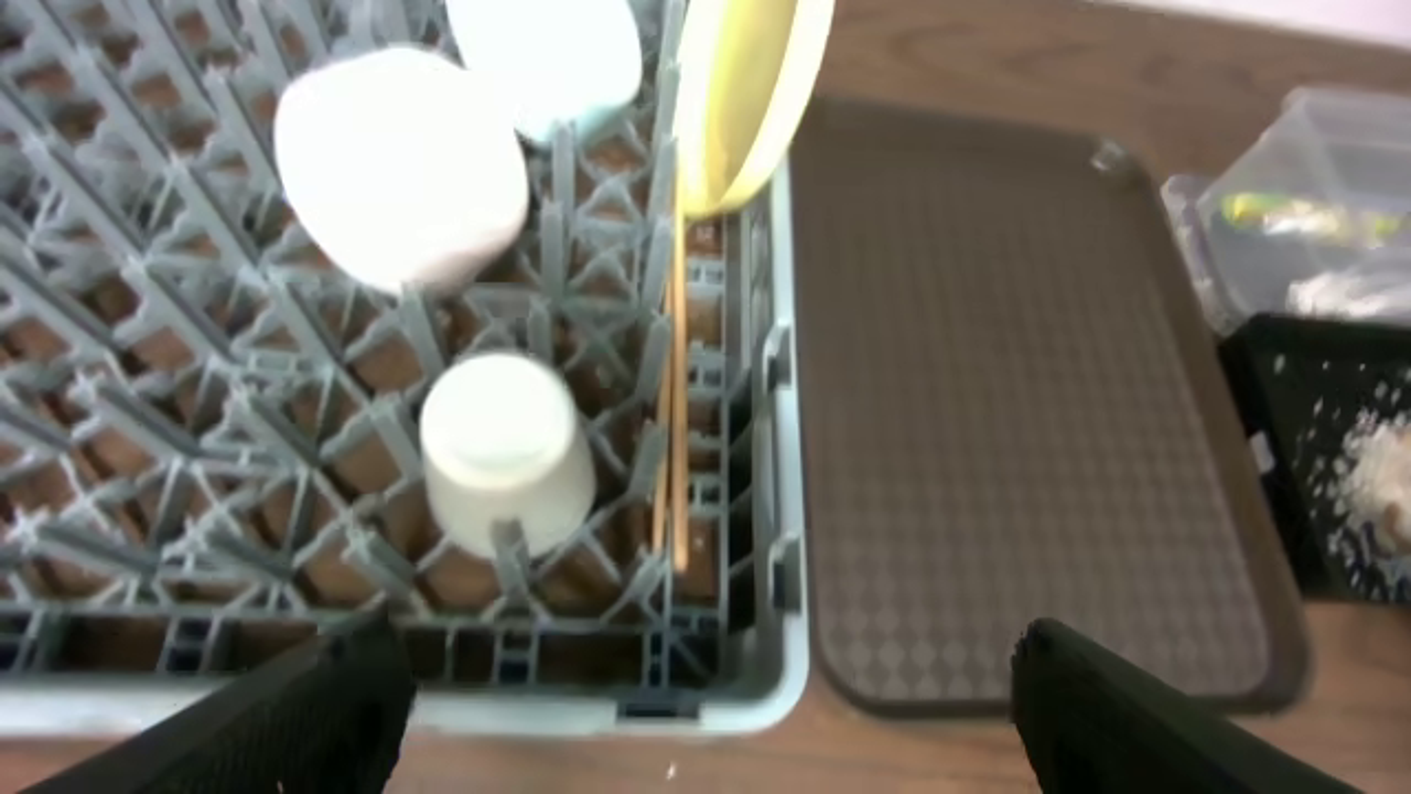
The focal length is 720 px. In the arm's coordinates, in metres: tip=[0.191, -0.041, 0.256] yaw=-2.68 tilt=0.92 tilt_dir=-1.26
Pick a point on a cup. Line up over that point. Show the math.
Cup: at (508, 455)
Spot straight below the gripper: (610, 705)
Gap right in the picture ~ -0.044 m
Gap up in the picture ~ 0.084 m
Picture right, in the arm's axes = (cos(yaw), sin(yaw)) = (cos(-2.68), sin(-2.68)) = (-0.895, -0.445)
Picture up, in the arm's axes = (-sin(yaw), cos(yaw)) = (0.445, -0.895)
Move = gap right * picture right + gap up * picture up = -0.044 * (-0.895, -0.445) + 0.084 * (0.445, -0.895) = (0.077, -0.056) m
New position = tip + move = (0.191, -0.041) + (0.077, -0.056) = (0.268, -0.097) m
Distance to move = sqrt(0.077**2 + (-0.056)**2) = 0.095 m
Lined up before moving (within 0.02 m)? 0.095 >= 0.02, so no
